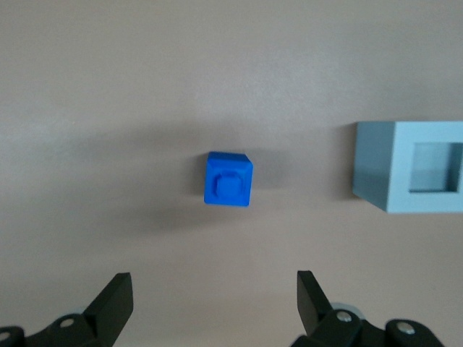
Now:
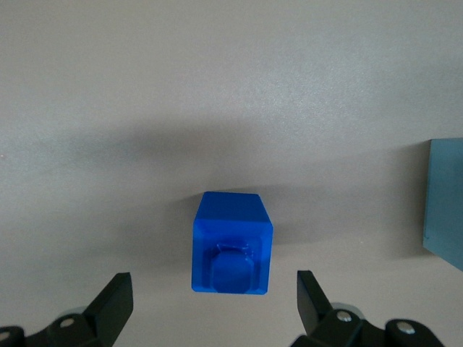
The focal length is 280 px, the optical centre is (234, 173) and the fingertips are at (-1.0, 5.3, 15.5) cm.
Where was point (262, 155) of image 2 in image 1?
[248, 129]
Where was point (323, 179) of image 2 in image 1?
[287, 145]
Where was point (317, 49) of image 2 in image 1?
[286, 60]
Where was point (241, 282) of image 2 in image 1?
[234, 194]
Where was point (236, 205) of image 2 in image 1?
[231, 156]
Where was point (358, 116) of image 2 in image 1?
[311, 104]
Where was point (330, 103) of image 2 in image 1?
[293, 95]
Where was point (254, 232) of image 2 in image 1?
[242, 166]
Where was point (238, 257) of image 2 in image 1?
[233, 179]
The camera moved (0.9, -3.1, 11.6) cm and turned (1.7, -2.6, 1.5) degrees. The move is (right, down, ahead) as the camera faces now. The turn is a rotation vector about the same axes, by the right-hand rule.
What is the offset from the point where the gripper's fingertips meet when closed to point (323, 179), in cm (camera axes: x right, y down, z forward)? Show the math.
Match in image 1: (287, 145)
Lens distortion: small
Corrected for the turn = (287, 145) rotated by (-1.7, 2.6, -1.5) degrees = (299, 152)
Shift in y = 152 − 179 = -27 px
Pixels from centre = 152 − 173 = -21 px
Depth = (focal length × move down − pixels from centre × move ahead) ÷ shift = (280 × (-3.1) − (-21) × 11.6) ÷ (-27) = (-868 − (-243.6)) ÷ (-27) = -624.4 ÷ (-27) = 23.1 cm
Right of the camera = (x − centre x) × depth ÷ focal length = (323 − 234) × 23.1 ÷ 280 = 7.3 cm
Down from the camera = (y − centre y) × depth ÷ focal length = (179 − 173) × 23.1 ÷ 280 = 0.5 cm
From the fingertips = (right, down, depth) − fingertips = (7.3, 0.5, 23.1) − (-1.0, 5.3, 15.5) = (8.3, -4.8, 7.6) cm
Between the fingers? no
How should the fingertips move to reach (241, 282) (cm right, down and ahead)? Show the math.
Match in image 1: (234, 194)
Lens distortion: small
Corrected for the turn = (234, 194) rotated by (-1.7, 2.6, -1.5) degrees = (247, 202)
Shift in y = 202 − 282 = -80 px
Pixels from centre = 202 − 173 = 29 px
Depth = (focal length × move down − pixels from centre × move ahead) ÷ shift = (280 × (-3.1) − 29 × 11.6) ÷ (-80) = (-868 − 336.4) ÷ (-80) = -1204.4 ÷ (-80) = 15.1 cm
Right of the camera = (x − centre x) × depth ÷ focal length = (241 − 234) × 15.1 ÷ 280 = 0.4 cm
Down from the camera = (y − centre y) × depth ÷ focal length = (282 − 173) × 15.1 ÷ 280 = 5.9 cm
From the fingertips = (right, down, depth) − fingertips = (0.4, 5.9, 15.1) − (-1.0, 5.3, 15.5) = (1.4, 0.6, -0.4) cm
Between the fingers? yes
